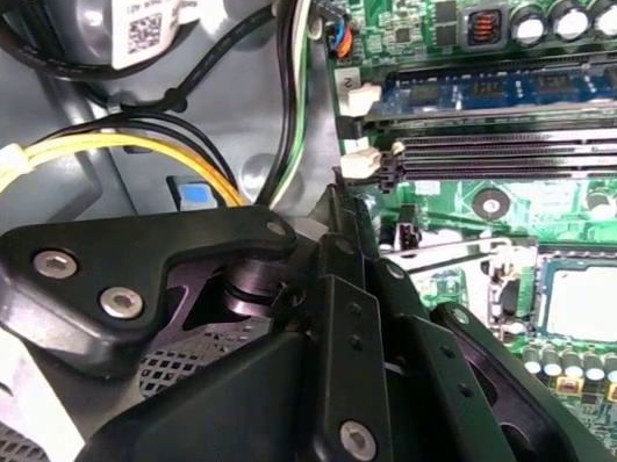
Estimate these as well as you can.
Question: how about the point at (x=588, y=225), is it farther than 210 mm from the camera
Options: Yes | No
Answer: No

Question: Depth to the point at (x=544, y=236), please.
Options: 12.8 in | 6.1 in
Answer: 6.1 in

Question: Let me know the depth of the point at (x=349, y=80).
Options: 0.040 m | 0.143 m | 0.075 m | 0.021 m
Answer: 0.143 m

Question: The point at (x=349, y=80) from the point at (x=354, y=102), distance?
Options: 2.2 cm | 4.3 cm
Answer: 2.2 cm

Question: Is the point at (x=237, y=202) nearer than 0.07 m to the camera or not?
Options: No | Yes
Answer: No

